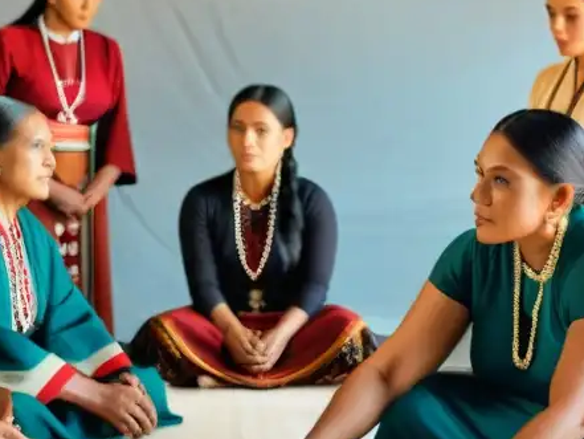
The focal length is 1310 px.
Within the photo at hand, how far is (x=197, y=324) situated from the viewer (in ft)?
13.4

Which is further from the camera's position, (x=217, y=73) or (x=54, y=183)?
(x=217, y=73)

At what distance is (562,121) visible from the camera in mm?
2269

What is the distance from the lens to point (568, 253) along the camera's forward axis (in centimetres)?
231

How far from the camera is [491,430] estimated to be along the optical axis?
2449 mm

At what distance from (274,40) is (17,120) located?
2.30m

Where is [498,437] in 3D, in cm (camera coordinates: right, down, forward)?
(38, 40, 244)

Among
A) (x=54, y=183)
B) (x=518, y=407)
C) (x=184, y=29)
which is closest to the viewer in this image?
(x=518, y=407)

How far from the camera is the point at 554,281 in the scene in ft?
7.67

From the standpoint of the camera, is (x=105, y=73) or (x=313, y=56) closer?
(x=105, y=73)

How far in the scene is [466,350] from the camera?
16.8ft

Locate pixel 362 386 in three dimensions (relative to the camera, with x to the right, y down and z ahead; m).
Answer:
(0.13, 0.31, 2.47)

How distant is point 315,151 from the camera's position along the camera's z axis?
5291 mm

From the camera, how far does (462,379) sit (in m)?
2.56

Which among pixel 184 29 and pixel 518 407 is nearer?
pixel 518 407

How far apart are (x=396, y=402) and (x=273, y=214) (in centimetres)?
167

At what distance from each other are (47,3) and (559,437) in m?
2.50

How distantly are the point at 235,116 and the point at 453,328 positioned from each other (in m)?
1.63

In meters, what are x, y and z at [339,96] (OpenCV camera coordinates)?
(0.19, -0.50, 5.27)

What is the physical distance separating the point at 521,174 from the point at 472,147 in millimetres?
3123

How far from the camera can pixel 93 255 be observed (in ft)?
13.6

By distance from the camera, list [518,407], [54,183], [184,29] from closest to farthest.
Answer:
1. [518,407]
2. [54,183]
3. [184,29]

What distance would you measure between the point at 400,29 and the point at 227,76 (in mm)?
721
